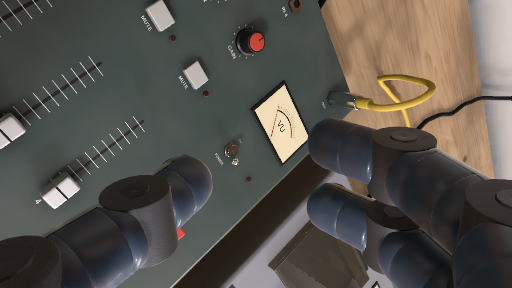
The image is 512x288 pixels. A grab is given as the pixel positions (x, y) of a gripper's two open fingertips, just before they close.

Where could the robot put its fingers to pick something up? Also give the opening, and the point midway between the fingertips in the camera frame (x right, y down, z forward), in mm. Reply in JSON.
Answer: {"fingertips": [[38, 166], [77, 207]], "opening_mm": 34, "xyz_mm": [-115, 26, 232]}

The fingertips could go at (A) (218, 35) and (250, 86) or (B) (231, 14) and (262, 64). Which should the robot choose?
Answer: B

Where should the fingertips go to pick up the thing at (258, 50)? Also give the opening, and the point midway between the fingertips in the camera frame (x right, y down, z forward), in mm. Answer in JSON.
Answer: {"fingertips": [[246, 69], [247, 11]], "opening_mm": 41, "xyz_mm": [-7, -74, 285]}

